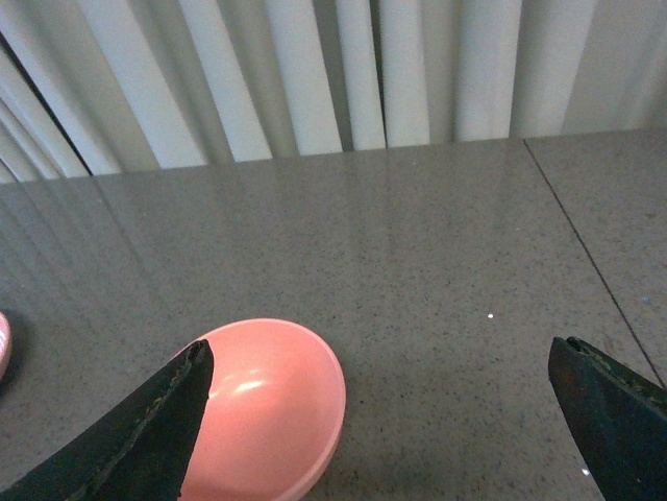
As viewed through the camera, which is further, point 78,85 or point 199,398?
point 78,85

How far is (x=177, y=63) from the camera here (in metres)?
0.573

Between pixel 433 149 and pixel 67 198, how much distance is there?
55.2 cm

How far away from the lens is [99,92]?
1.992ft

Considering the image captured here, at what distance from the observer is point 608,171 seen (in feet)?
1.584

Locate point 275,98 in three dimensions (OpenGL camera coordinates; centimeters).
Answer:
(-8.4, 22.5, -59.3)

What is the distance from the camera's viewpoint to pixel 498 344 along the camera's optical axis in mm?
327

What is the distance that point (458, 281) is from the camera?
1.265 ft

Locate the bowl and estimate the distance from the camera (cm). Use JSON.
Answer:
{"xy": [273, 401], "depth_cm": 31.6}

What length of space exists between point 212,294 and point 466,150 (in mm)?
382

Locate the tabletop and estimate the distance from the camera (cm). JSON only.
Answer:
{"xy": [584, 252], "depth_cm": 39.0}

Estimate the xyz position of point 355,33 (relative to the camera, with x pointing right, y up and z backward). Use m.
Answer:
(0.027, 0.273, -0.508)

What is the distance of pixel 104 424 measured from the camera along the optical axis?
7.0 cm

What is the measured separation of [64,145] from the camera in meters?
0.651

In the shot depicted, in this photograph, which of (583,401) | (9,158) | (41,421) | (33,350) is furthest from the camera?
(9,158)

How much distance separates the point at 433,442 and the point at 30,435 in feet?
1.023

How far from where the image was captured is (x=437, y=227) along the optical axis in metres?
0.451

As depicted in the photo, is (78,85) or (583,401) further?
(78,85)

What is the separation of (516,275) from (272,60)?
1.366 ft
